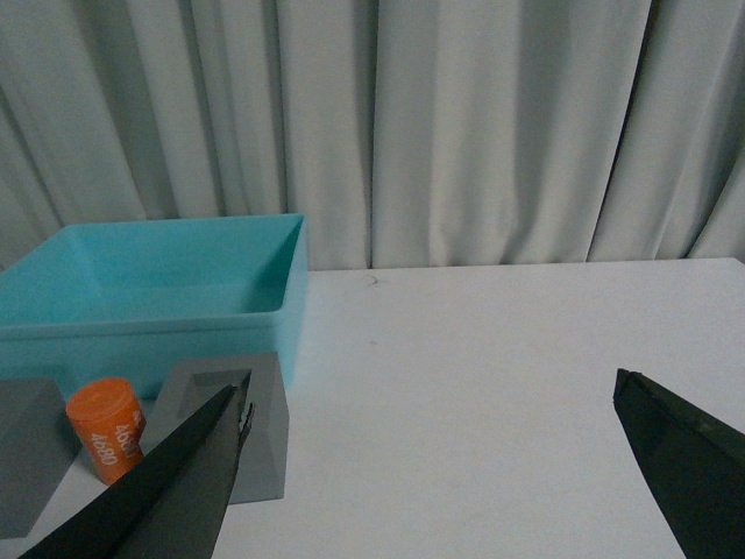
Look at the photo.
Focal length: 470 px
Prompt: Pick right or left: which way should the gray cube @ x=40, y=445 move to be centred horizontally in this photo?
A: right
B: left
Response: A: right

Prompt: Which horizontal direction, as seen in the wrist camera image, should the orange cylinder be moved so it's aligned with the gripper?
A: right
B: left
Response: A: right

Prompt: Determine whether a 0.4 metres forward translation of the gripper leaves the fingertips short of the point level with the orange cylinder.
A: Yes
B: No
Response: B: No

